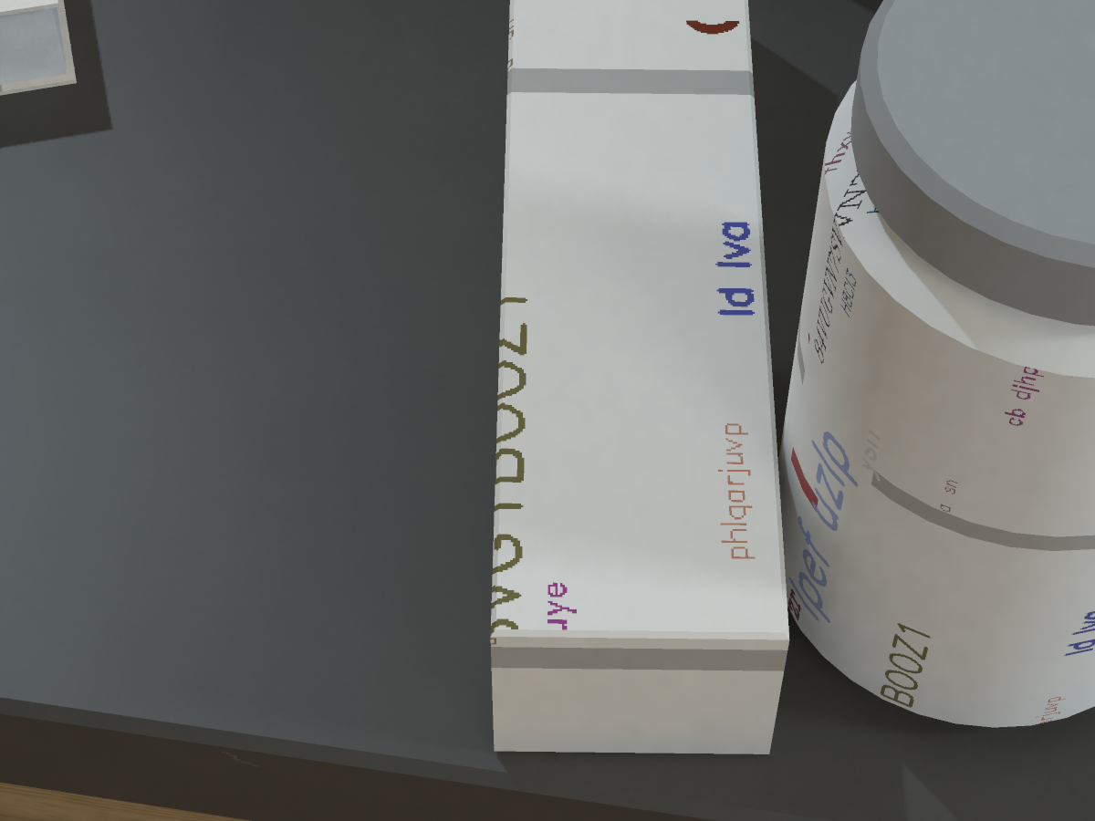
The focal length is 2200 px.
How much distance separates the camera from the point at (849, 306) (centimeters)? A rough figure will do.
30

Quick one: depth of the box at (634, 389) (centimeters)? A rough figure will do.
36

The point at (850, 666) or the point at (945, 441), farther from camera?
point at (850, 666)

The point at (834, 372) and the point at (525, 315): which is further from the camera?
point at (525, 315)

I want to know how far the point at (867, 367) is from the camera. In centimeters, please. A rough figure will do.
31

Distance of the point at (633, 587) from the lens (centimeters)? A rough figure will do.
34

